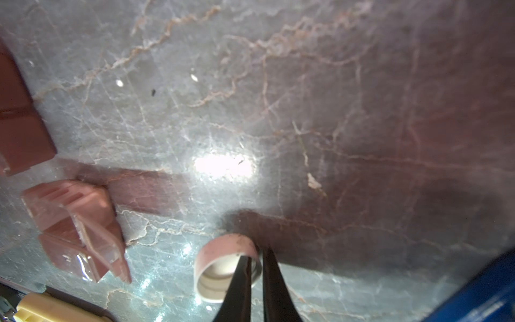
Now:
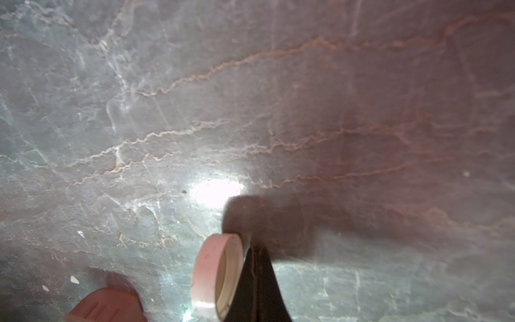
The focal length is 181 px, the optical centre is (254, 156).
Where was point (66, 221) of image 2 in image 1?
out of view
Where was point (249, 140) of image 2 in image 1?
out of view
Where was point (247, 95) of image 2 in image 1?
out of view
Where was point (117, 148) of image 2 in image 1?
out of view
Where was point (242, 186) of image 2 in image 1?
out of view
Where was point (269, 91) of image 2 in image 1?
out of view
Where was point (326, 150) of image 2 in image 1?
out of view
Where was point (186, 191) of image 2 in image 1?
out of view
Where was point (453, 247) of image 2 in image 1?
out of view
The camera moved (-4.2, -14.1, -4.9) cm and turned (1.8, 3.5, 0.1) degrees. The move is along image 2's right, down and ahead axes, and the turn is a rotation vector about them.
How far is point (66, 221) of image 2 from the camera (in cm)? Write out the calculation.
In image 1: out of view, so can't triangulate
Estimated depth ≈ 12.2 cm
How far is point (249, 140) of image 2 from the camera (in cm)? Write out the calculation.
In image 1: out of view, so can't triangulate
Estimated depth ≈ 7.6 cm
